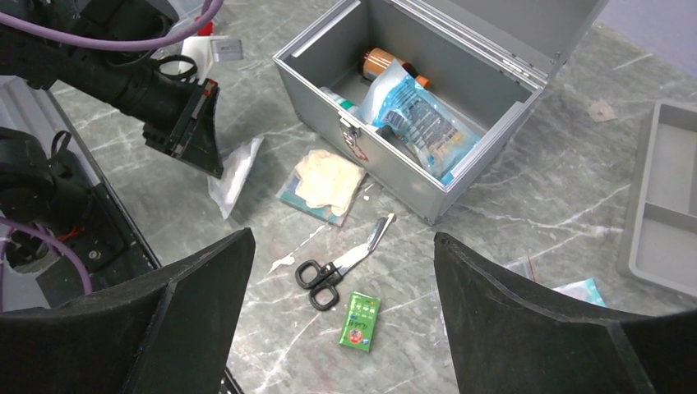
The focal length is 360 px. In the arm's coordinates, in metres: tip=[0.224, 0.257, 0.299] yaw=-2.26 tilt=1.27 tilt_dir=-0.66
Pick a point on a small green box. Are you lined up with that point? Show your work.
Small green box: pixel (364, 304)
Going straight down, the gripper lands at: (375, 305)
Gap right in the picture ≈ -0.013 m
Gap up in the picture ≈ 0.002 m
Picture right, in the arm's axes = (cos(yaw), sin(yaw)) = (cos(-2.26), sin(-2.26)) = (-0.636, -0.772)
Picture up, in the arm's axes = (-sin(yaw), cos(yaw)) = (0.772, -0.636)
Move = gap right * picture right + gap up * picture up = -0.013 * (-0.636, -0.772) + 0.002 * (0.772, -0.636) = (0.010, 0.009) m
Goal = tip + move = (0.224, 0.257) + (0.010, 0.009) = (0.234, 0.266) m
Length of the move = sqrt(0.010^2 + 0.009^2) = 0.013 m
Lined up (within 0.02 m)? 0.013 < 0.02, so yes
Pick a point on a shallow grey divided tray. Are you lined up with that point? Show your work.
Shallow grey divided tray: pixel (659, 238)
Going straight down, the gripper lands at: (375, 305)
Gap right in the picture ≈ 0.332 m
Gap up in the picture ≈ 0.073 m
Picture right, in the arm's axes = (cos(yaw), sin(yaw)) = (cos(-2.26), sin(-2.26)) = (-0.636, -0.772)
Picture up, in the arm's axes = (-sin(yaw), cos(yaw)) = (0.772, -0.636)
Move = gap right * picture right + gap up * picture up = 0.332 * (-0.636, -0.772) + 0.073 * (0.772, -0.636) = (-0.155, -0.303) m
Goal = tip + move = (0.224, 0.257) + (-0.155, -0.303) = (0.069, -0.046) m
Length of the move = sqrt((-0.155)^2 + (-0.303)^2) = 0.340 m
Lined up (within 0.02 m)? 0.340 >= 0.02, so no
